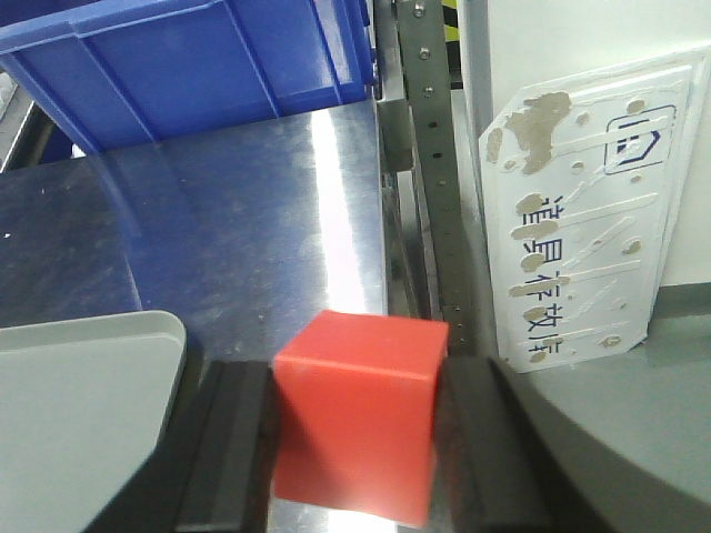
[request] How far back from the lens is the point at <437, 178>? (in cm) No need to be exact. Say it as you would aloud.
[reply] seventy-seven centimetres
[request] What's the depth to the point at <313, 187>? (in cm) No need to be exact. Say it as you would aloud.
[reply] forty-six centimetres
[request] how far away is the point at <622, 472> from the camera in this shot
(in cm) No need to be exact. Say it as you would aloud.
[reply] seven centimetres
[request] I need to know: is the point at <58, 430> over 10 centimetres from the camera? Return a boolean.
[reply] true
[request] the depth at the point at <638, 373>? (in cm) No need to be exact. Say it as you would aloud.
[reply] one hundred twelve centimetres
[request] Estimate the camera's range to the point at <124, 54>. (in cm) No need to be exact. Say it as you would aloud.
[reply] forty-nine centimetres
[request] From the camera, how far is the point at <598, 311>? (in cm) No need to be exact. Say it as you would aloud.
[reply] one hundred five centimetres
